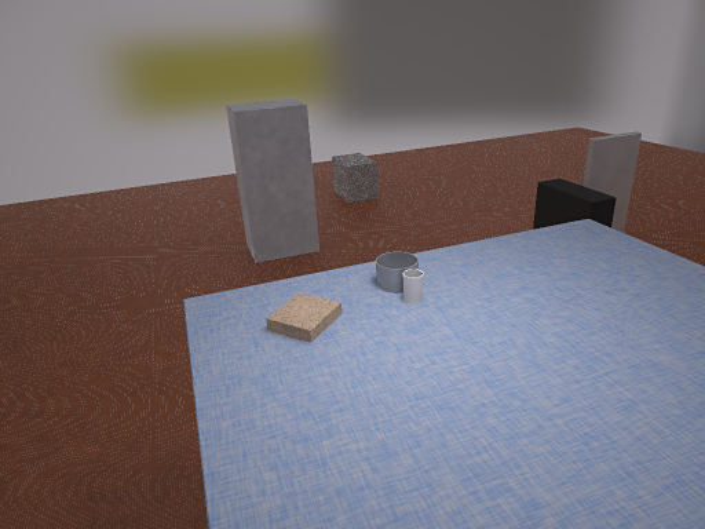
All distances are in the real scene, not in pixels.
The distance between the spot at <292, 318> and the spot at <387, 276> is 226 millimetres.
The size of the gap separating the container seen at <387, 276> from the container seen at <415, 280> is 14 millimetres.
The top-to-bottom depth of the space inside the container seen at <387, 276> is 53 millimetres.
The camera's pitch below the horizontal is 25°.
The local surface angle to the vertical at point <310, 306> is 90°.
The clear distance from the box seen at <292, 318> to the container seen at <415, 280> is 130 millimetres.
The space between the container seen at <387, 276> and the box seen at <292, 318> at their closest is 120 millimetres.
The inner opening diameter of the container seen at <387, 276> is 85 millimetres.
